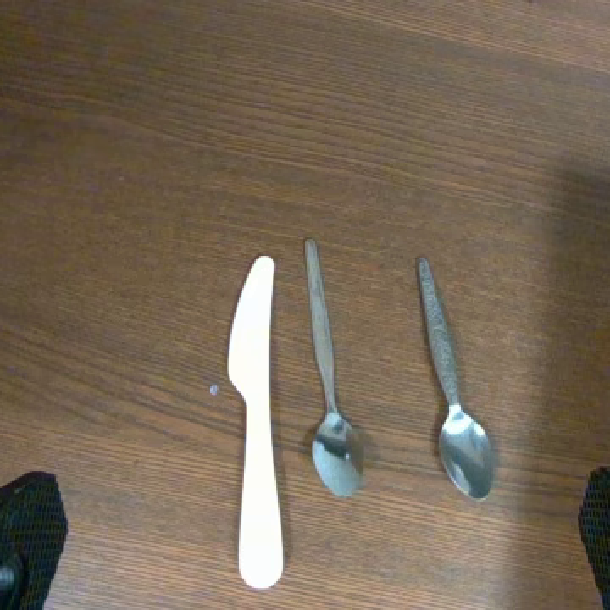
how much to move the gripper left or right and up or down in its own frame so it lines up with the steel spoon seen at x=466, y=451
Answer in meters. 0.076 meters right, 0.129 meters down.
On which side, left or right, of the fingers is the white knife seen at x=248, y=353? Left.
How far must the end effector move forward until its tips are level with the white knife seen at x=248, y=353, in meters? 0.191 meters.
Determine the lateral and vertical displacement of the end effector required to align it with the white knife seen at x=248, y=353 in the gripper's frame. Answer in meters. 0.043 meters left, 0.085 meters down.
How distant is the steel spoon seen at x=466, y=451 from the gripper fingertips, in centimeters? 22.1 centimeters.
